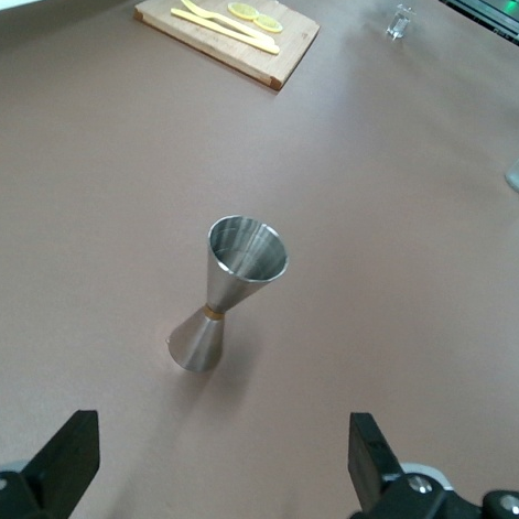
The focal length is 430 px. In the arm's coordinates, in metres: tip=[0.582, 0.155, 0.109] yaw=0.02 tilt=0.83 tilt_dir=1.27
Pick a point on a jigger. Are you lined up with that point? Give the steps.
Jigger: at (247, 257)
Spot straight below the gripper: (169, 486)
Offset right in the picture ≈ 0.017 m
Offset up in the picture ≈ 0.109 m
Picture right, in the arm's axes = (cos(yaw), sin(yaw)) = (cos(0.02), sin(0.02)) = (1.000, 0.020)
Picture up, in the arm's axes = (-sin(yaw), cos(yaw)) = (-0.020, 1.000)
Move = offset right × picture right + offset up × picture up = 0.017 × (1.000, 0.020) + 0.109 × (-0.020, 1.000) = (0.015, 0.109) m
New position = tip + move = (0.582, 0.155) + (0.015, 0.109) = (0.597, 0.264) m
Distance to move = √(0.015² + 0.109²) = 0.110 m
Lined up (within 0.02 m)? 0.110 ≥ 0.02, so no
